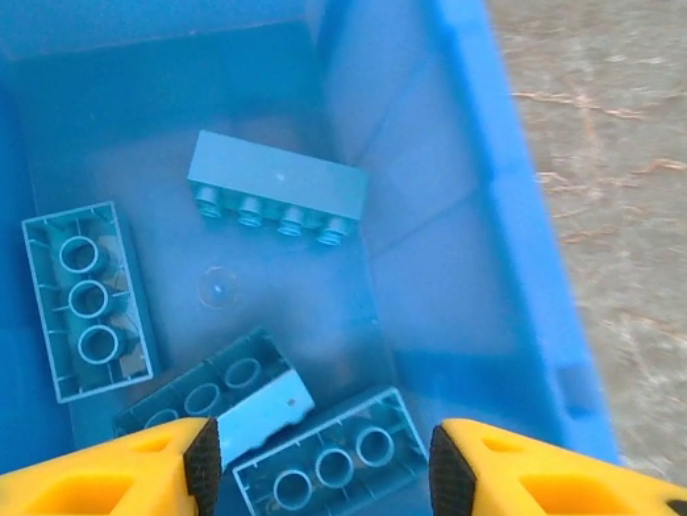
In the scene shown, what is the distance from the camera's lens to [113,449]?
0.075 metres

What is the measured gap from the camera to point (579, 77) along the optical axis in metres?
0.256

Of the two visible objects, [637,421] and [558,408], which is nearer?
[558,408]

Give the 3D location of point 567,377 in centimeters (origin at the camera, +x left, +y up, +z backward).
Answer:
(-4.7, -2.5, -11.0)

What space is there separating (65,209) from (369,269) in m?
0.123

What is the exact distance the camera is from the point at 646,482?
2.72 inches

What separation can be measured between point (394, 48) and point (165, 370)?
0.462ft

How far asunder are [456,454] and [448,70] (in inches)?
3.39

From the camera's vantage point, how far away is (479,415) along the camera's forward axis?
0.478 ft

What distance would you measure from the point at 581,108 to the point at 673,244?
0.254 feet

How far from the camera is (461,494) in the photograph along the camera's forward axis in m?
0.078

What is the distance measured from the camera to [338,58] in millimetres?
196

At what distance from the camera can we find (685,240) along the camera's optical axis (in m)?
0.251

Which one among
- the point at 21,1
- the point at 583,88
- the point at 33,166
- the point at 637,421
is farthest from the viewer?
the point at 583,88

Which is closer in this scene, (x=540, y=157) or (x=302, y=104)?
(x=302, y=104)

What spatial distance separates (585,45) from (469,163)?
0.599 ft

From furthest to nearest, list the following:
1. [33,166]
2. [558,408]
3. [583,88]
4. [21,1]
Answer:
[583,88] → [33,166] → [21,1] → [558,408]

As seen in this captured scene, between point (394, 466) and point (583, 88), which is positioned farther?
point (583, 88)

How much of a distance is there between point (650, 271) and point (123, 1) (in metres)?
0.252

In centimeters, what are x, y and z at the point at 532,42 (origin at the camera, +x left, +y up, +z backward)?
(-9.2, 10.5, -25.4)

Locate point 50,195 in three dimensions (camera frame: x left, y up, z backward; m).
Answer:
(0.116, 0.025, -0.198)

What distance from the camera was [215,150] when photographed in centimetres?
18.0

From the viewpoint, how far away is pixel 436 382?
170mm
